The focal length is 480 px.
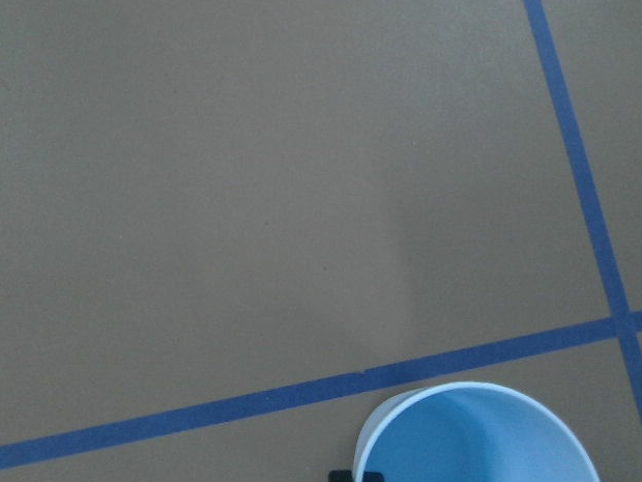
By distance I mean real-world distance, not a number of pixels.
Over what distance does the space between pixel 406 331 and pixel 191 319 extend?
10.3cm

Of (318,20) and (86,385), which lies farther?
(318,20)

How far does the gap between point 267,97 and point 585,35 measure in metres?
0.178

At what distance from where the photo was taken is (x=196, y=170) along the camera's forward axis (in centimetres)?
23.9

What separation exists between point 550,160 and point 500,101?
40 mm

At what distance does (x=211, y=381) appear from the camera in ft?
0.735

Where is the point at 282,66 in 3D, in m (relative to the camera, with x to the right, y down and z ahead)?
(-0.020, -0.091, 0.250)

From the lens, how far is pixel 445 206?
24.3 cm

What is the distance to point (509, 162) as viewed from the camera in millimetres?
249

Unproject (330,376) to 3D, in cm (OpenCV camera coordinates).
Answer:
(0.5, 6.4, 22.8)

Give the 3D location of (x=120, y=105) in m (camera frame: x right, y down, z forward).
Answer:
(-0.101, -0.068, 0.242)

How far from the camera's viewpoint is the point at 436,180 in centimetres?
24.5

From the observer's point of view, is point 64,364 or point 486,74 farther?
point 486,74

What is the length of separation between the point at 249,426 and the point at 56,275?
0.116 meters

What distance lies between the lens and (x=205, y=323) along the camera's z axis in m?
0.228

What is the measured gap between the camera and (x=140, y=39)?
24.8cm

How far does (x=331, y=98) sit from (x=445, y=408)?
16.2 centimetres

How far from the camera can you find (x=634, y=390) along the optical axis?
23.5 cm

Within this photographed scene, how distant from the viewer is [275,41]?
0.252 meters

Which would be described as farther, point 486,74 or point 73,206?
point 486,74

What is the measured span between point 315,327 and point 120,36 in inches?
7.04
